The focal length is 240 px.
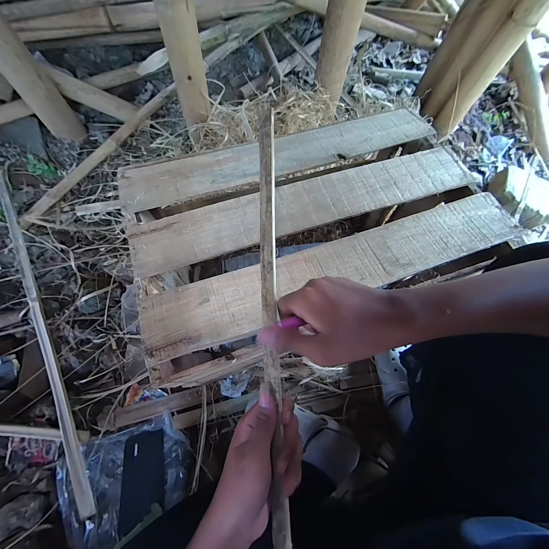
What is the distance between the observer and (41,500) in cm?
50.5

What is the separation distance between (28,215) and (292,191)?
0.808 m

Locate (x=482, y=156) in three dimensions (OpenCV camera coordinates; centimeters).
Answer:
(87.0, -49.5, 102.0)

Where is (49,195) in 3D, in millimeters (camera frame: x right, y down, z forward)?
(-698, -243, 757)

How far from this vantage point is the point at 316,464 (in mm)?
485

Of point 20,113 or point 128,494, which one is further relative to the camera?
point 20,113

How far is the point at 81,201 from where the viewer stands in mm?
779

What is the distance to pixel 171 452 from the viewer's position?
1.801ft

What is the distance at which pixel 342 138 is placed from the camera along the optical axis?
1.510 ft

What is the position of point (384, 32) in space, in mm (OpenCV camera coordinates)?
(384, -845, 852)

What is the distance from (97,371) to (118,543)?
0.345m

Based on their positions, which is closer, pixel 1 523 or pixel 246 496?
pixel 246 496

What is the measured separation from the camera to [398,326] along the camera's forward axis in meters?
0.213

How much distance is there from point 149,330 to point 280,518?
25.4 centimetres

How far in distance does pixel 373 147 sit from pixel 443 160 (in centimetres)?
12.5

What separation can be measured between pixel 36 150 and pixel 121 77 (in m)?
0.406

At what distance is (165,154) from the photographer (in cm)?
87.4

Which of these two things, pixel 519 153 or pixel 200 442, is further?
pixel 519 153

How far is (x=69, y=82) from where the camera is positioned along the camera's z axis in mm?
775

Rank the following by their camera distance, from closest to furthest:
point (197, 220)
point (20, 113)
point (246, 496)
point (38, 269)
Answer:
point (246, 496), point (197, 220), point (38, 269), point (20, 113)

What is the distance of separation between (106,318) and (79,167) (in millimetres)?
533

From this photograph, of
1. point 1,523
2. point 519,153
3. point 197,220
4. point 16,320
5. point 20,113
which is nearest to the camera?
point 197,220

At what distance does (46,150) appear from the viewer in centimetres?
82.0
